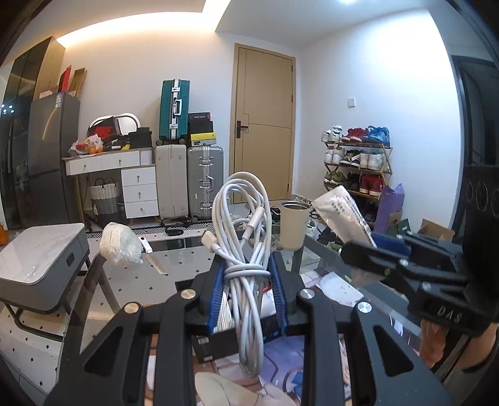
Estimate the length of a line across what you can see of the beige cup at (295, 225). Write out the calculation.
True size ≈ 7.5 cm
Endpoints: (280, 225), (307, 226)
Size in the image = √((307 - 280)² + (226 - 225)²) = 27 px
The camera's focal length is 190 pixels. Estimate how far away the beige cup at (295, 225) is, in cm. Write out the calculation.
Depth = focal length · true size / size in the image = 190 · 7.5 / 27 = 52.8 cm
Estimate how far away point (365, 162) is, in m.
1.30
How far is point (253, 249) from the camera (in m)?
0.12
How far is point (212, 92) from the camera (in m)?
1.90
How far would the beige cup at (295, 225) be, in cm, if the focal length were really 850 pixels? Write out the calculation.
Depth = focal length · true size / size in the image = 850 · 7.5 / 27 = 236.1 cm
